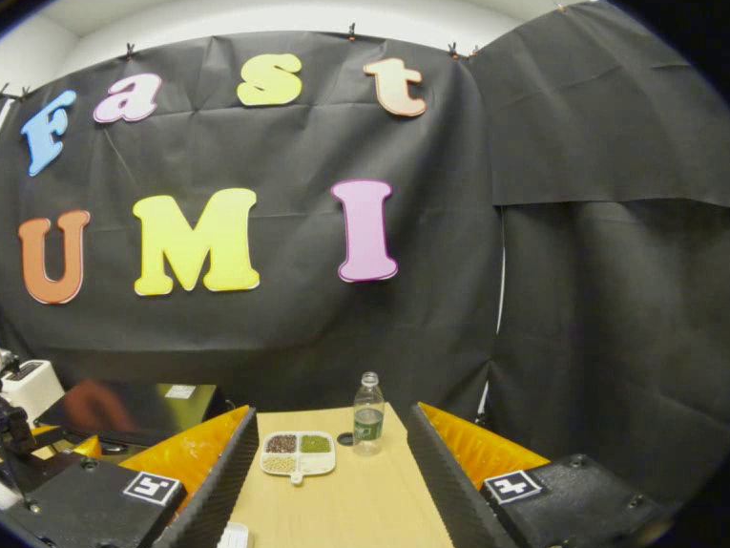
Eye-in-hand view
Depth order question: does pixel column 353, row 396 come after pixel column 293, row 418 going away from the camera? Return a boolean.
True
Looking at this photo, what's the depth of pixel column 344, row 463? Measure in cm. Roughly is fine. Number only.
53
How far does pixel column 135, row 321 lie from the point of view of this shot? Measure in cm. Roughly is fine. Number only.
65
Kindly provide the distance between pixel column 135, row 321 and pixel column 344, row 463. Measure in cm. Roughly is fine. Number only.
67
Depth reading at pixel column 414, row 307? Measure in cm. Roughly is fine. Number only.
89
